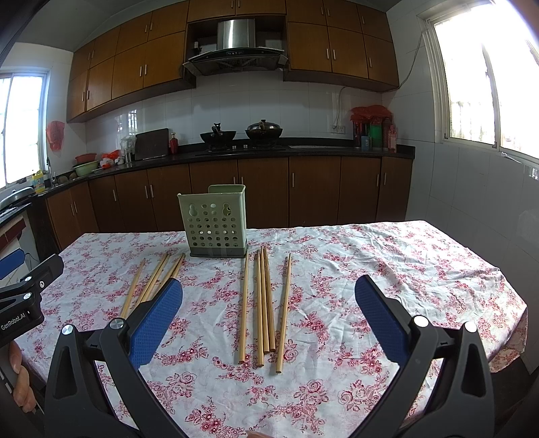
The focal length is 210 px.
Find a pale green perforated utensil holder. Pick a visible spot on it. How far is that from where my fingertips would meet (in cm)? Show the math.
Where the fingertips would meet: pixel (270, 276), depth ≈ 12.9 cm
Pale green perforated utensil holder: pixel (215, 222), depth ≈ 40.6 cm
Ahead = object depth − fingertip depth = 40.6 − 12.9 = 27.7 cm
Right of the fingertips ≈ -10.8 cm
Down from the fingertips ≈ -3.0 cm
Total distance = √(ahead² + right² + down²) = √(27.7² + (-10.8)² + (-3.0)²) = 29.9 cm
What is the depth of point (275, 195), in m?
1.604
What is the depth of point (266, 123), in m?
1.591
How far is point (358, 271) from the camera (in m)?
0.377
